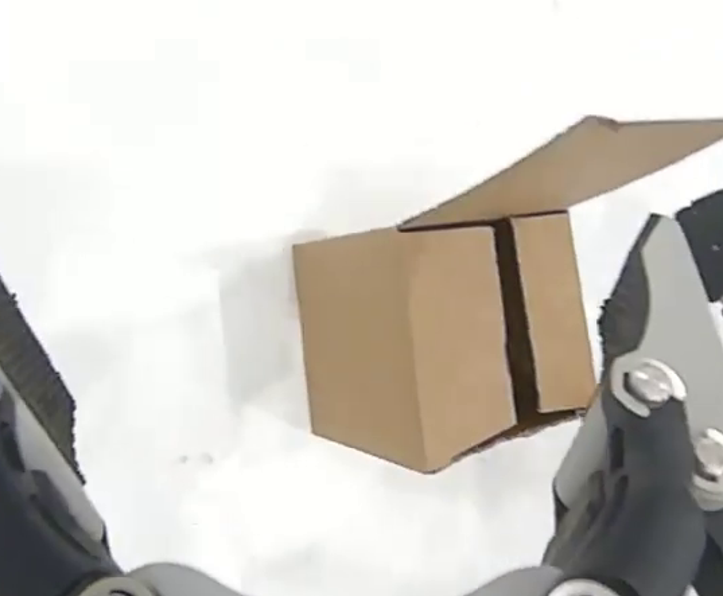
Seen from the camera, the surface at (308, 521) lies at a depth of 27.6 cm.
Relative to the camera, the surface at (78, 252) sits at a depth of 22.8 cm.
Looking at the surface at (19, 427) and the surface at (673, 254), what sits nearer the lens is the surface at (19, 427).
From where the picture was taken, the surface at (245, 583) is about 26.0 cm away.
